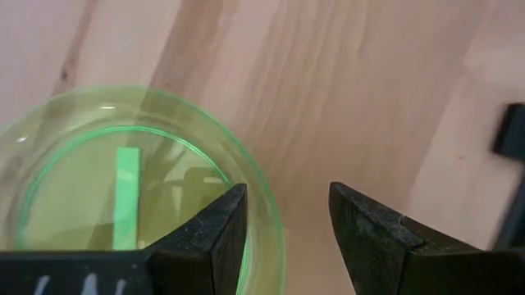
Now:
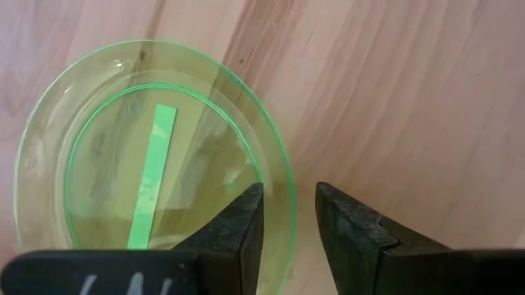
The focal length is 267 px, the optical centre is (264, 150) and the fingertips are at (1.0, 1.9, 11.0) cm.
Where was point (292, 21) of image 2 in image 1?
[214, 50]
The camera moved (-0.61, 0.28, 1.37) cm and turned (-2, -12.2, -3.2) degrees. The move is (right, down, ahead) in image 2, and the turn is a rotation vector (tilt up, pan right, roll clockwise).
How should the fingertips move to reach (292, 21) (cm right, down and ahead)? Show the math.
Same point in image 1: (214, 50)
Lens distortion: small
Corrected for the turn = (214, 50) rotated by (2, 12.2, 3.2) degrees = (277, 40)
Parallax in y = 40 − 21 = 19 px
Pixels from centre = 40 − 150 = -110 px
Depth = (focal length × move down − pixels from centre × move ahead) / parallax = (267 × 0.28 − (-110) × 1.37) / 19 = (74.76 − (-150.7)) / 19 = 225.46 / 19 = 11.9 cm
Right of the camera = (x − centre x) × depth / focal length = (292 − 264) × 11.9 / 267 = 1.2 cm
Down from the camera = (y − centre y) × depth / focal length = (21 − 150) × 11.9 / 267 = -5.7 cm
From the fingertips = (right, down, depth) − fingertips = (1.2, -5.7, 11.9) − (1.0, 1.9, 11.0) = (0.2, -7.6, 0.9) cm
Between the fingers? no
